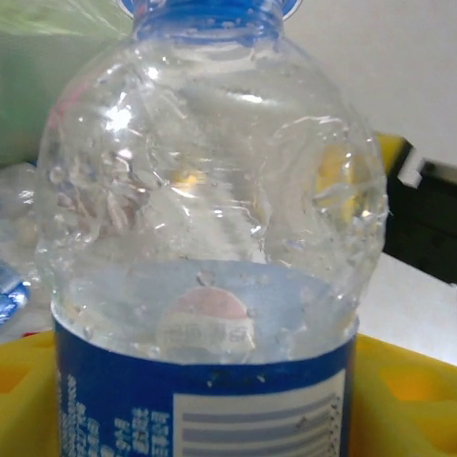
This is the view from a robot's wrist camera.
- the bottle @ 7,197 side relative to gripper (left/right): Left
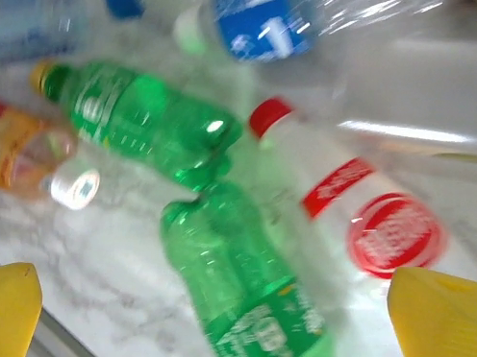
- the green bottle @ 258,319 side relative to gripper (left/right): Right
